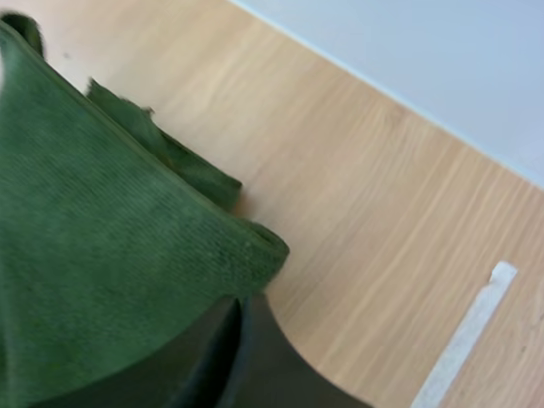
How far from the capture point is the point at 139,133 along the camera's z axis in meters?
0.214

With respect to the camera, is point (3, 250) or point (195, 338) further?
point (3, 250)

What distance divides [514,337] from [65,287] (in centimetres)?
23.4

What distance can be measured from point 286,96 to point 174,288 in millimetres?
138

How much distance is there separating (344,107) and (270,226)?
8.9cm

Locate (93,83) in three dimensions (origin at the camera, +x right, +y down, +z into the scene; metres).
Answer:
(-0.111, -0.075, 0.245)

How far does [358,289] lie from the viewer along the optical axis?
0.211 metres

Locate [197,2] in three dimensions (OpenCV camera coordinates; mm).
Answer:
(-52, -142, 274)

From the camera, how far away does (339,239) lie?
0.219 metres

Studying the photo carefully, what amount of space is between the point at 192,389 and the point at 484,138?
229 millimetres

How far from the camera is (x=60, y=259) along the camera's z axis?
0.657 feet

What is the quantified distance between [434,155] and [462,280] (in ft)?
0.244

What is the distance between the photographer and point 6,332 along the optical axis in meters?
0.206

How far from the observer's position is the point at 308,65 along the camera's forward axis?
0.252 meters

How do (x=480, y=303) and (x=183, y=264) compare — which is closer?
(x=183, y=264)

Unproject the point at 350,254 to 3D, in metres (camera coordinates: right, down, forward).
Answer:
(0.044, 0.028, 0.217)

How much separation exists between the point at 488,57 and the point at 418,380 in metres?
0.202

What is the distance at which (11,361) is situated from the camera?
0.664ft

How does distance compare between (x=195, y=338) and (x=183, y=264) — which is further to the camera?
(x=183, y=264)

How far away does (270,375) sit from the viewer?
68mm

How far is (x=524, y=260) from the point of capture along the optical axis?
207 mm

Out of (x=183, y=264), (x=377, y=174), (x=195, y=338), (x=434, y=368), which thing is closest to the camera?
(x=195, y=338)

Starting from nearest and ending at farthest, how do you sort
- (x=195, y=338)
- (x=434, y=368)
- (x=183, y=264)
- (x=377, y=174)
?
(x=195, y=338) < (x=183, y=264) < (x=434, y=368) < (x=377, y=174)
